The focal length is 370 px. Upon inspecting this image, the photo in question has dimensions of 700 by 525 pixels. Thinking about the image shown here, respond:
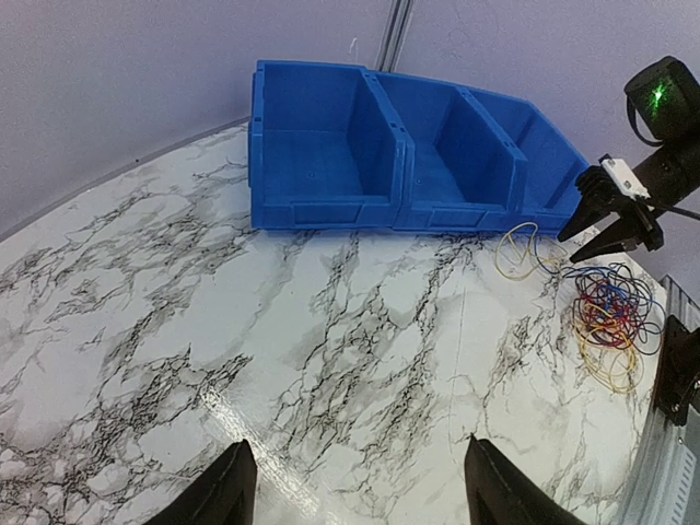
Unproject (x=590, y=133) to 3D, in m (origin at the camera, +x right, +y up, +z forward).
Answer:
(0.411, 0.239, 0.532)

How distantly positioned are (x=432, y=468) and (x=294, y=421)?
0.122m

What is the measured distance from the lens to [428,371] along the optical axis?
33.3cm

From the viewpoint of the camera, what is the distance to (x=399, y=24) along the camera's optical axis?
64.6 centimetres

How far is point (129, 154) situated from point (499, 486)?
1.805 ft

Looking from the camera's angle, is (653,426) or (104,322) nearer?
(104,322)

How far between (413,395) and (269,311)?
15.4 cm

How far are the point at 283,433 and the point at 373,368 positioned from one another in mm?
100

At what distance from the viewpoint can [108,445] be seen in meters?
0.229

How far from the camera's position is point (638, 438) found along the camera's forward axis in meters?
0.316

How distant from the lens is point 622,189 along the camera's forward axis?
23.7cm

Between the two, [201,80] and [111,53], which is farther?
[201,80]

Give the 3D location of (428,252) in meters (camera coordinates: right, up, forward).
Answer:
(0.084, 0.021, 0.428)

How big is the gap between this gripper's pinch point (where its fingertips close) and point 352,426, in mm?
209

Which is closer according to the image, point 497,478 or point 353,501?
point 497,478

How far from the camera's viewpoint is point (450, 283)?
15.88 inches

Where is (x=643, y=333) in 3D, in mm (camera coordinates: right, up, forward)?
(417, -92, 421)

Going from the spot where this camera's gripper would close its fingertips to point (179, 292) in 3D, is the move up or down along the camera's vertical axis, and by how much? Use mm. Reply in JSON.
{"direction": "up", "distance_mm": 31}

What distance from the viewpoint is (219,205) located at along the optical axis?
0.411 m

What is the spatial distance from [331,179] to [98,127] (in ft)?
1.054

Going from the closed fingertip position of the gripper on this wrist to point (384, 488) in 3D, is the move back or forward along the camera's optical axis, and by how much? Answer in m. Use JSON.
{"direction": "forward", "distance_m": 0.166}

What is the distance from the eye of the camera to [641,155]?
48.1 centimetres

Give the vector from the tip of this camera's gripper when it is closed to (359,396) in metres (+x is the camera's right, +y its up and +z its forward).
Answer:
(0.001, -0.056, 0.212)

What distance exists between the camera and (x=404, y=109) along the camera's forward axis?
0.527 meters

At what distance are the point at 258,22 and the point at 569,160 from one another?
506mm

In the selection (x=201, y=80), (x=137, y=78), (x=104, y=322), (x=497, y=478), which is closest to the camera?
(x=497, y=478)

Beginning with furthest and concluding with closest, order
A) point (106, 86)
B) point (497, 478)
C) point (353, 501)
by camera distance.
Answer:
point (106, 86), point (353, 501), point (497, 478)
